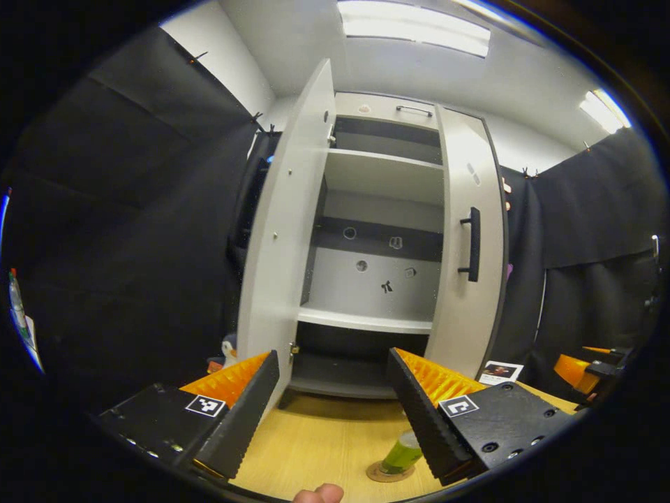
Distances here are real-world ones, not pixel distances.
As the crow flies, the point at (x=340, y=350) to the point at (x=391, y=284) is 0.29 m.
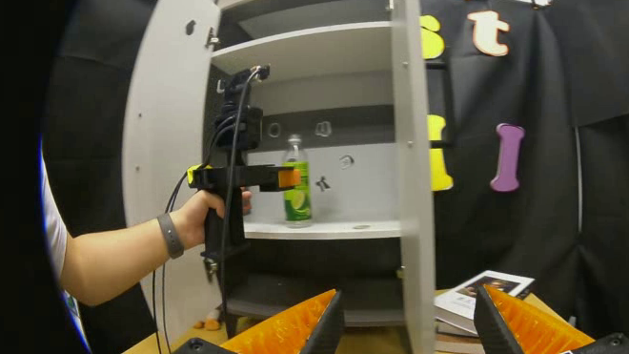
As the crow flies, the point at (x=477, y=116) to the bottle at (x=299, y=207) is 0.76 m.
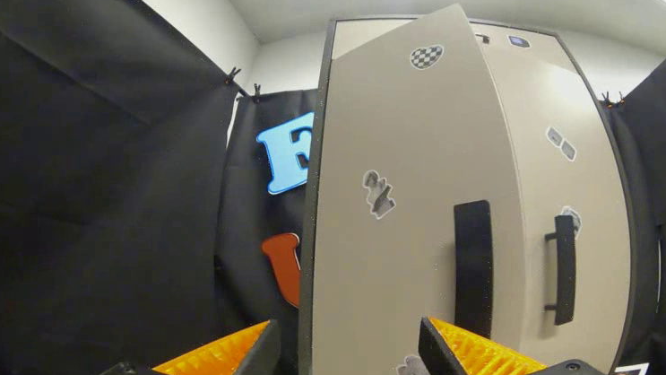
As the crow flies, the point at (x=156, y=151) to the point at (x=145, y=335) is 0.60 m.
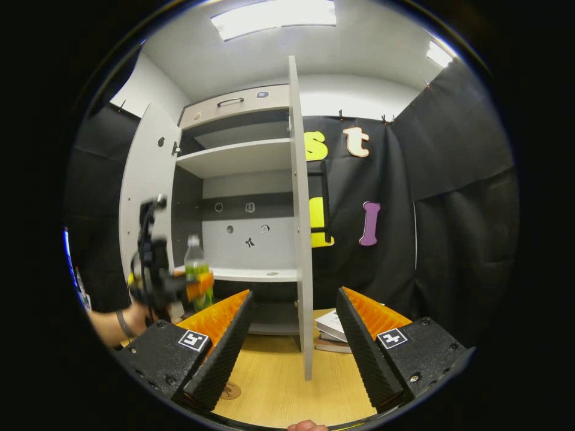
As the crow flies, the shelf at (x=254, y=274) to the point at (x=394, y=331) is 0.48 m.
